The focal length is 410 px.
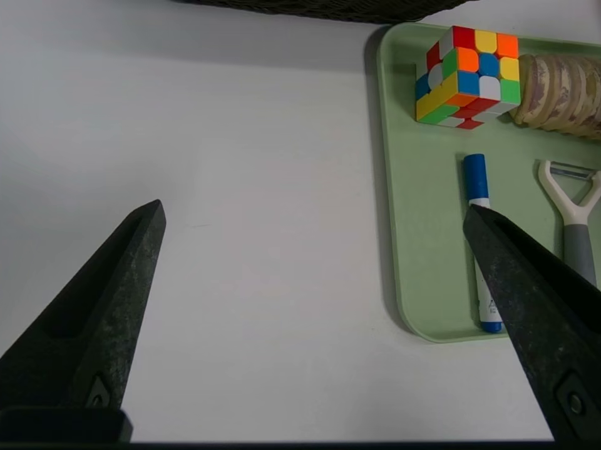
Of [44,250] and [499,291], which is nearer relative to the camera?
[499,291]

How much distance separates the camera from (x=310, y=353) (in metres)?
0.293

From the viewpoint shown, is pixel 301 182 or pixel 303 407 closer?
pixel 303 407

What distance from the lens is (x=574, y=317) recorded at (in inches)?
3.24

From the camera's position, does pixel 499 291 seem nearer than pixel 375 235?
Yes

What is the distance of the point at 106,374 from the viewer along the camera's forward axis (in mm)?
78

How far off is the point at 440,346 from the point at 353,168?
0.514 ft

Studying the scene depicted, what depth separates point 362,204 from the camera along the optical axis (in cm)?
32.4

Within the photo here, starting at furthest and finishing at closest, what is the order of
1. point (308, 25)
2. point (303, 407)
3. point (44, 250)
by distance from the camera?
point (308, 25) > point (303, 407) > point (44, 250)

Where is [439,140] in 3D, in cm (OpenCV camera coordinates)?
(11.9, -7.2, 35.1)

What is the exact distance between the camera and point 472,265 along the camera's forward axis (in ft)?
1.111

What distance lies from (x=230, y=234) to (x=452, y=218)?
185 millimetres

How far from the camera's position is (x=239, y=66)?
316 mm

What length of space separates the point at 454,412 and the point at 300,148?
0.779 feet

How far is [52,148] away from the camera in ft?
0.885

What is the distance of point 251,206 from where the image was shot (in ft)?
0.984

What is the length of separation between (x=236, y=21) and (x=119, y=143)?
0.451ft

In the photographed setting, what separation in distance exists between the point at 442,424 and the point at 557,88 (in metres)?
0.288

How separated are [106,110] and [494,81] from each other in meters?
0.285

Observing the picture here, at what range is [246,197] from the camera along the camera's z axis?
0.985ft

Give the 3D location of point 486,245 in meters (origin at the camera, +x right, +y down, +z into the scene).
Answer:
(0.052, 0.006, 0.114)

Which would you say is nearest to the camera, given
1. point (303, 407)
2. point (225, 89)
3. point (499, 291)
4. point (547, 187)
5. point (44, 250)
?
point (499, 291)

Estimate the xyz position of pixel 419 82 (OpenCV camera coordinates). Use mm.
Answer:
(101, -121, 346)
